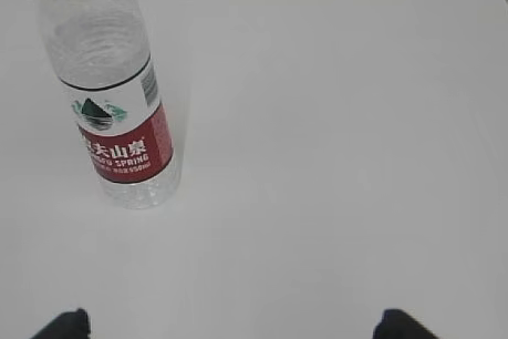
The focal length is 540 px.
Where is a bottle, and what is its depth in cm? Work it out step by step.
Pixel: (110, 94)
Edges: (68, 96), (153, 69)
Apparent size = √((153 - 68)² + (96 - 69)²) = 89 px
Actual size ≈ 5.6 cm
Depth = focal length × actual size / apparent size = 540 × 5.6 / 89 = 34.0 cm
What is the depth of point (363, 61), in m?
0.52
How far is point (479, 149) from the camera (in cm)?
44.3
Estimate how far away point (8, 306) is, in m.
0.38
